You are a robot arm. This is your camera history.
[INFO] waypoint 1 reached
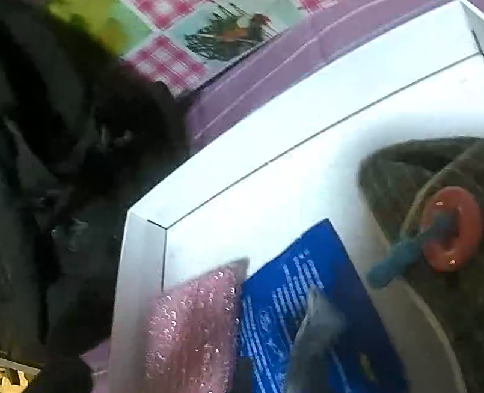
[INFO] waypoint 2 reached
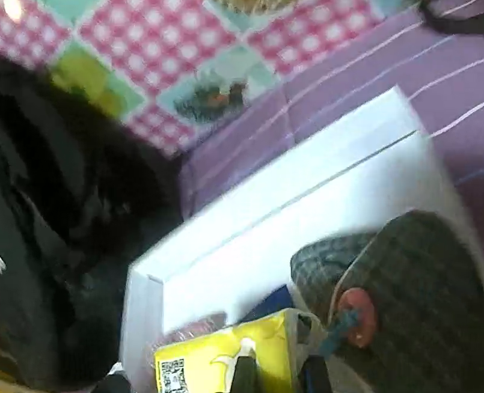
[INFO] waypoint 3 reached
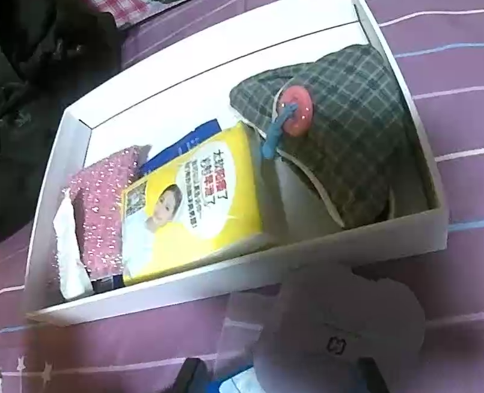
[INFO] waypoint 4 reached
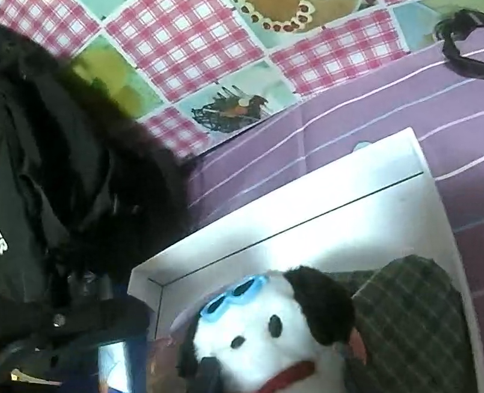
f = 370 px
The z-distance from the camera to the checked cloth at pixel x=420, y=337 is 119 mm.
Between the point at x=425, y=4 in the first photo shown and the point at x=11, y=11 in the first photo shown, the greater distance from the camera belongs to the point at x=11, y=11 in the first photo shown.
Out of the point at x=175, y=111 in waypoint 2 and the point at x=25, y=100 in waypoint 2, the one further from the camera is the point at x=175, y=111 in waypoint 2.
